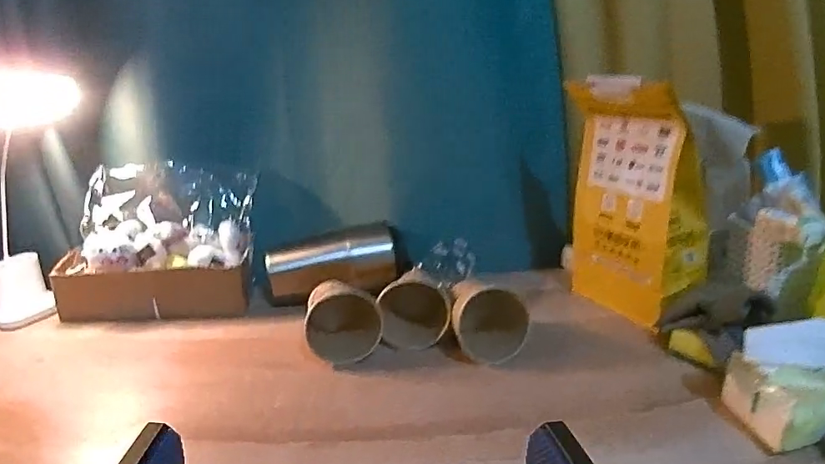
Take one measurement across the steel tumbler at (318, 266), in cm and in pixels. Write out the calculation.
Physical span ≈ 17.0 cm
Endpoints: (265, 276), (406, 252)
Span in the image = √((406 − 265)² + (276 − 252)²) = 143 px
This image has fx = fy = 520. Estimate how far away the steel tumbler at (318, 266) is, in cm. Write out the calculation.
Depth = focal length × physical span / span in the image = 520 × 17.0 / 143 = 61.8 cm
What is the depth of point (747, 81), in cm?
56.3
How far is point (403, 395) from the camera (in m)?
0.433
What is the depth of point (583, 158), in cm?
56.0
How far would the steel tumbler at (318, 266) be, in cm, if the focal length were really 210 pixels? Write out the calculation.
Depth = focal length × physical span / span in the image = 210 × 17.0 / 143 = 25.0 cm
